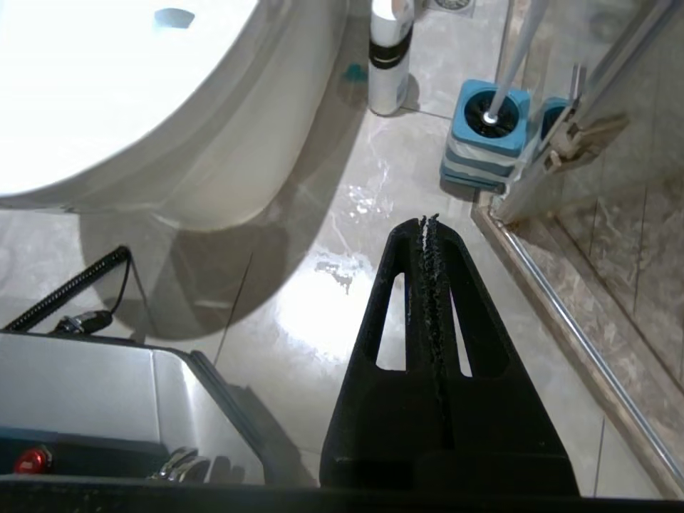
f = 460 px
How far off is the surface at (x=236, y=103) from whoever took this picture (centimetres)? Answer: about 50.2 centimeters
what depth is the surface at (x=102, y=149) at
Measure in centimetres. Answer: about 37.3 centimeters
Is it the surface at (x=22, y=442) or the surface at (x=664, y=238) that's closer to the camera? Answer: the surface at (x=22, y=442)
